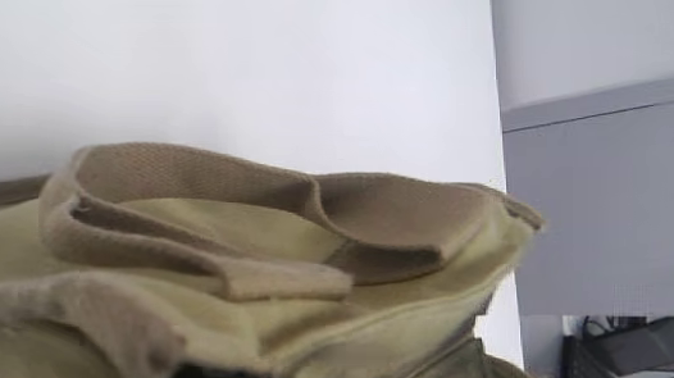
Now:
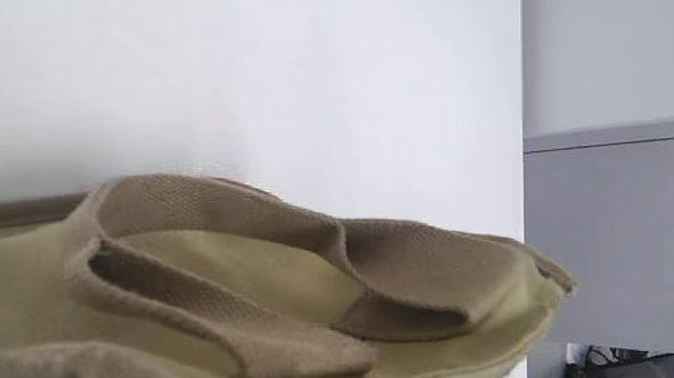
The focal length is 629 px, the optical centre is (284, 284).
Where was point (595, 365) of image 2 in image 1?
[592, 336]
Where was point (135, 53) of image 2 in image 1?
[109, 41]
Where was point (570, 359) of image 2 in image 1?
[567, 331]
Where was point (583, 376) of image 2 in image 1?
[582, 347]
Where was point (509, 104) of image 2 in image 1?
[482, 77]
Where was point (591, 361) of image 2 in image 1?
[588, 333]
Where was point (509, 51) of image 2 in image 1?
[478, 26]
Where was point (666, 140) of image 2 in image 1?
[643, 106]
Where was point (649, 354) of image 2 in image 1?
[647, 320]
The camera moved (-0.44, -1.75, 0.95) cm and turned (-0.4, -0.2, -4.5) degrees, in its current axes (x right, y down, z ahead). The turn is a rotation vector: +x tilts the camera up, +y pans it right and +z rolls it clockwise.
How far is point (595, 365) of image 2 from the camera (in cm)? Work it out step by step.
In image 1: (592, 336)
Lens distortion: small
With the camera's turn undone = (592, 336) rotated by (0.4, 0.2, 4.5) degrees = (590, 356)
Disparity in y = 356 − 365 = -9 px, too small to triangulate
Depth by eye ≈ 120.4 cm
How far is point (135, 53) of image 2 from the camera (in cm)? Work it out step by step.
In image 1: (109, 41)
Lens distortion: small
With the camera's turn undone = (109, 41) rotated by (0.4, 0.2, 4.5) degrees = (131, 23)
Disparity in y = 23 − 53 = -30 px
Pixels from centre = 23 − 284 = -261 px
Depth = (focal length × move down − pixels from centre × move ahead) ÷ disparity = (629 × (-1.75) − (-261) × 0.95) ÷ (-30) = (-1100.75 − (-247.95)) ÷ (-30) = -852.8 ÷ (-30) = 28.4 cm
